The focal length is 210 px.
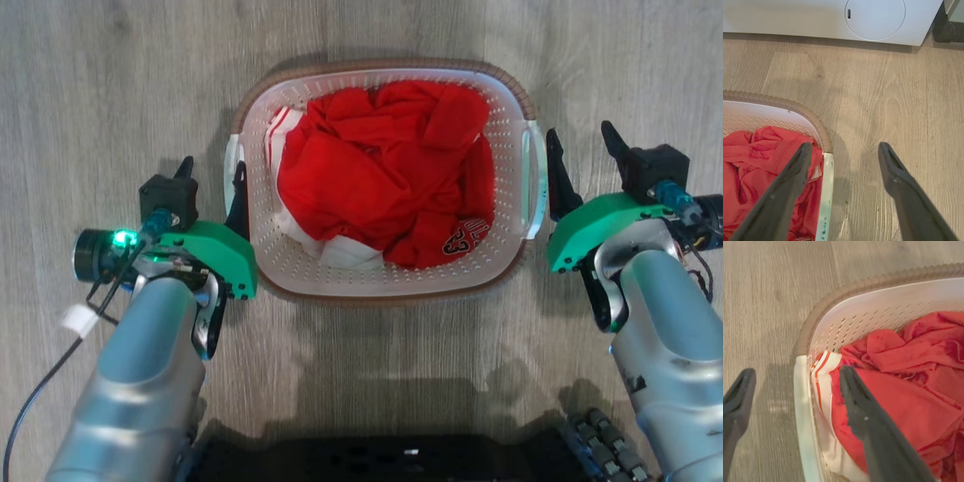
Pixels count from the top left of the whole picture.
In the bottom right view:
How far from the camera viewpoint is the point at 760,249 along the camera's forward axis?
0.330m

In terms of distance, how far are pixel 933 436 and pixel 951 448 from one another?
3.5cm

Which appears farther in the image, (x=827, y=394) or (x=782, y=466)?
(x=782, y=466)

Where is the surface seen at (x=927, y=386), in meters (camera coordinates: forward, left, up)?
(0.274, -0.098, -0.029)

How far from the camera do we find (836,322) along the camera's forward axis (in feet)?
0.694

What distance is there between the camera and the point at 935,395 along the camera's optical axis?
0.273 metres

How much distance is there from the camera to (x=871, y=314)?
0.235m

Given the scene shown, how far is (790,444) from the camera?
28.9cm

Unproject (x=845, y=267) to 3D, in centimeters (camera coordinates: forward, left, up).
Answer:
(35.7, -0.4, 15.9)

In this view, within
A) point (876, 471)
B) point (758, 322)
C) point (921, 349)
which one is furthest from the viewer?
point (758, 322)

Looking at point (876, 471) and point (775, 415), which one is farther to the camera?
point (775, 415)

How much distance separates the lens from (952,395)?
283 millimetres

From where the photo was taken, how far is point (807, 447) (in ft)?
0.454

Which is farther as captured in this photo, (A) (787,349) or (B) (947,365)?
(A) (787,349)

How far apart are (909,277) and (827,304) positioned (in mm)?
76

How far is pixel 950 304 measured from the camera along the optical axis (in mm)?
262

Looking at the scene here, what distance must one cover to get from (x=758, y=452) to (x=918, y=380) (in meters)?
0.226

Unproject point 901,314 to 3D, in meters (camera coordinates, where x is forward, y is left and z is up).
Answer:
(0.260, -0.066, 0.055)

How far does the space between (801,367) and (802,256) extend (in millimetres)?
263

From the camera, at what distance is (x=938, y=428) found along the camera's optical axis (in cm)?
26.6

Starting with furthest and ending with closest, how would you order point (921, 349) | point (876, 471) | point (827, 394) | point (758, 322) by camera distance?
point (758, 322)
point (921, 349)
point (827, 394)
point (876, 471)

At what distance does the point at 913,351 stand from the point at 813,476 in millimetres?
192

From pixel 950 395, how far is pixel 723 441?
0.896 ft
